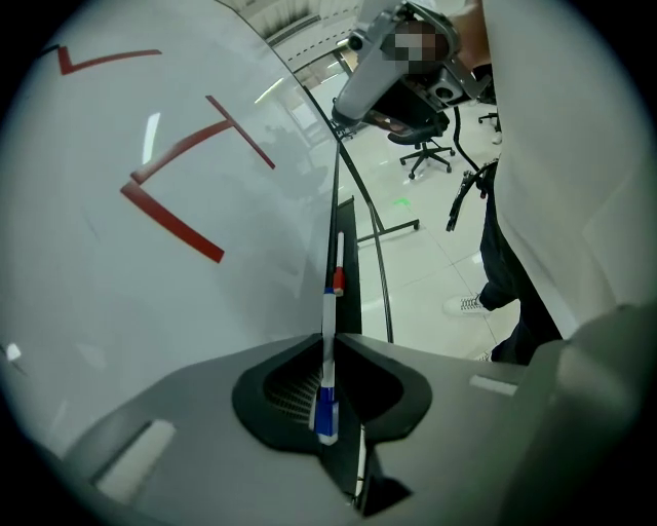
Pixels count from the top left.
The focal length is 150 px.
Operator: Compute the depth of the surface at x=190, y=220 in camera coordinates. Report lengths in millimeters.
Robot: 81 millimeters
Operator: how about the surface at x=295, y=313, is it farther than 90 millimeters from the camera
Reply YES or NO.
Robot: YES
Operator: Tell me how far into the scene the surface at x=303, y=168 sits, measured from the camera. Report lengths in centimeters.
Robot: 25.1 centimeters
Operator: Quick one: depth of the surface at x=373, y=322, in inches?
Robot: 36.4 inches
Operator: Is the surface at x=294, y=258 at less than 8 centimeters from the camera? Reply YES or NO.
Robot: NO
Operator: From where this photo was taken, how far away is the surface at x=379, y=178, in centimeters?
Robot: 179.1 centimeters
